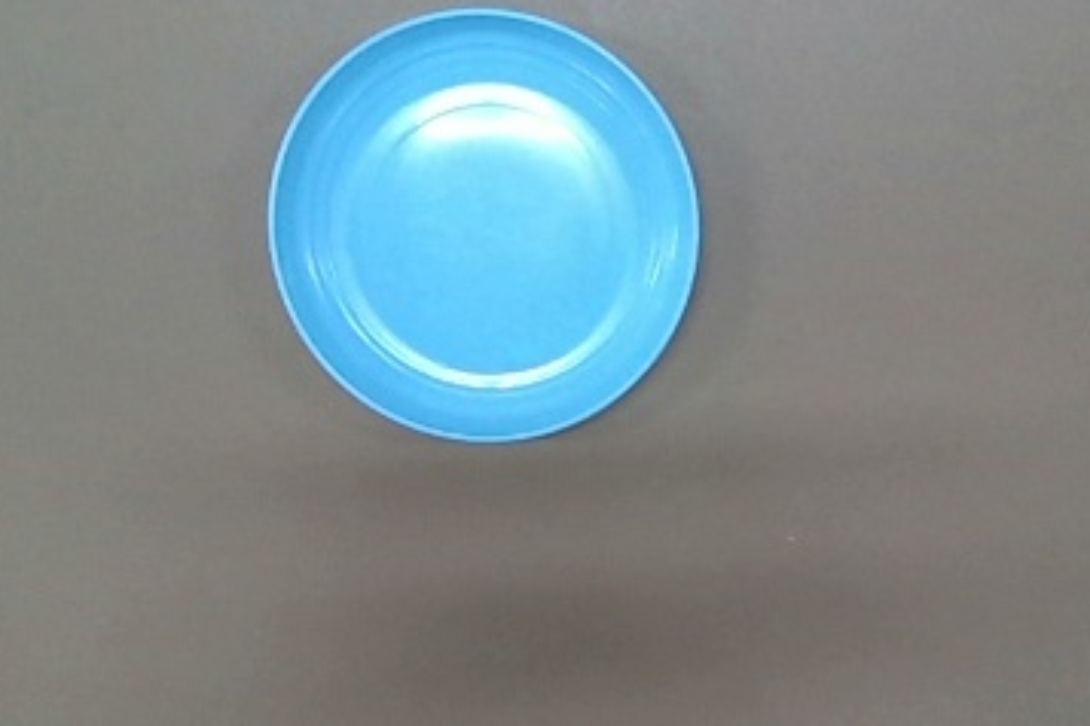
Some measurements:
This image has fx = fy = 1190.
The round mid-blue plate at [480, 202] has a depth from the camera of 0.561m.
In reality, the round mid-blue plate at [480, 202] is 0.196m wide.
